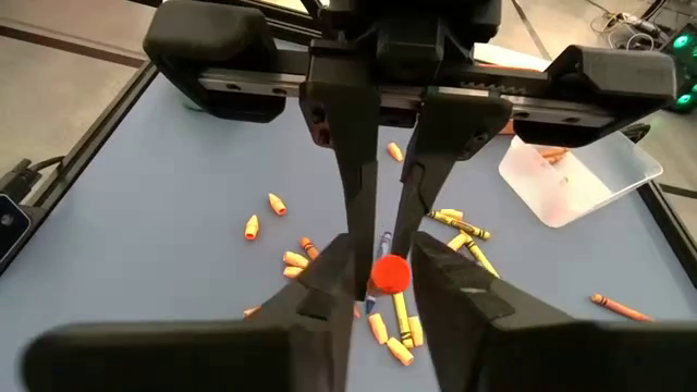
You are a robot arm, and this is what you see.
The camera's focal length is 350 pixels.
sensor-to-surface at (576, 216) distance (metres) = 0.418
farthest of the surface at (170, 31) and the surface at (503, 242) = surface at (503, 242)
the surface at (521, 19) depth estimate (metres) = 3.341
dist the surface at (566, 64) to the surface at (503, 242) (metres) = 0.324
depth reading for the surface at (566, 64) (metres) = 0.127
